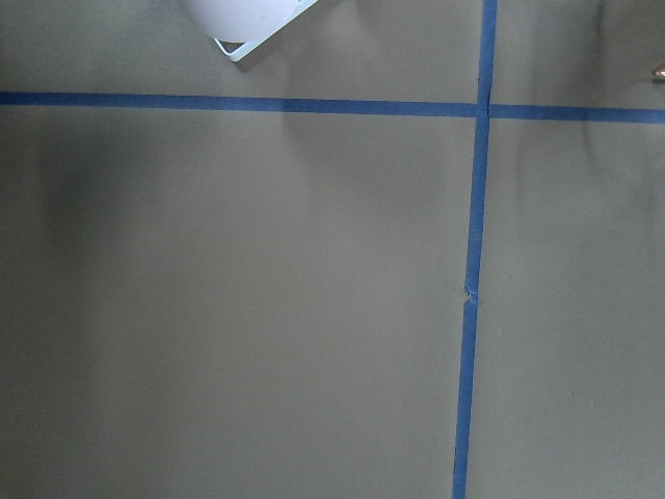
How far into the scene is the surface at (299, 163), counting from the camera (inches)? 14.1in
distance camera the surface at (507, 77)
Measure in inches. 13.6in
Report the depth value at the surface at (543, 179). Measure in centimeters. 34.8cm
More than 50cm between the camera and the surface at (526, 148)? no
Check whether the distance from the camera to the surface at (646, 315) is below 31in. yes
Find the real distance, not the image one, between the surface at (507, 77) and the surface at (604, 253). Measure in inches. 5.7in
